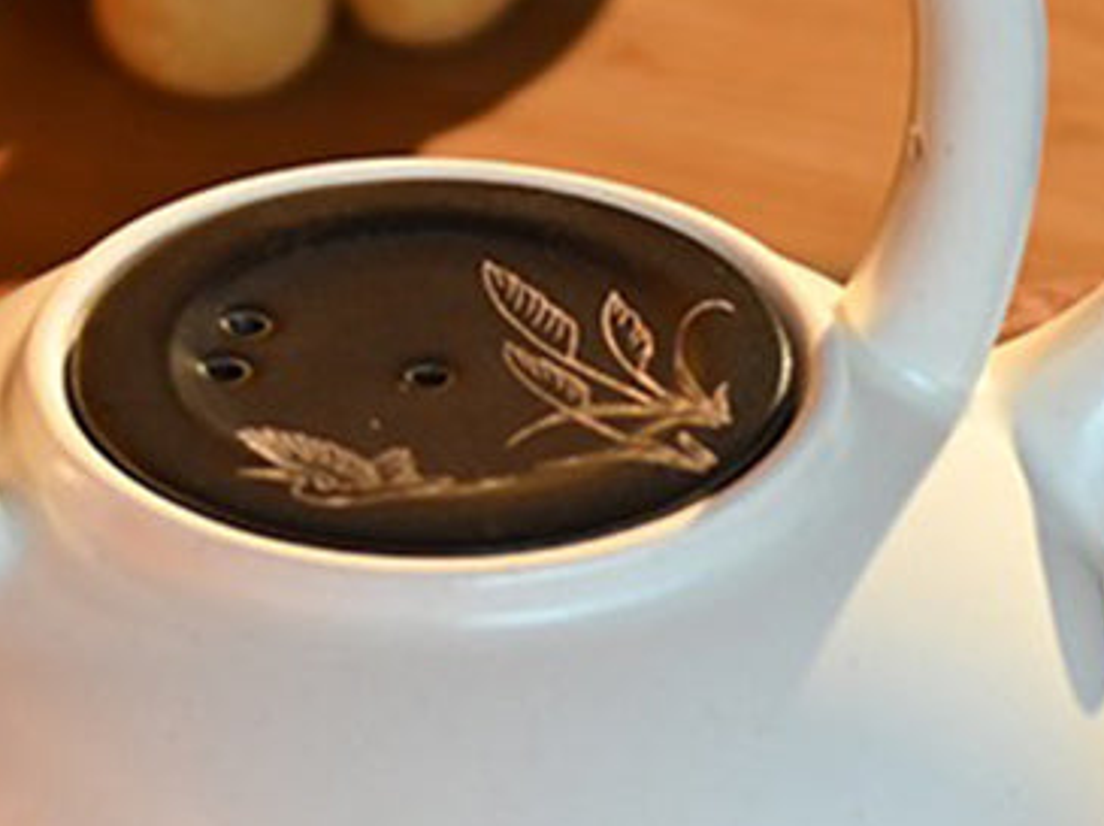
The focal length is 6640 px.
Q1. Determine whether the teapot lid is located at a distance greater than 90 cm from the camera.
A1. no

Q2. At what distance from the camera does the surface at (981, 503) appear?
A2. 64.1 cm

Q3. Is the surface at (515, 89) nearer the camera than the surface at (727, 745), or is it the reverse?
A3. the surface at (727, 745)

Q4. Quick one: depth of the surface at (990, 658)?
A4. 63.5 cm

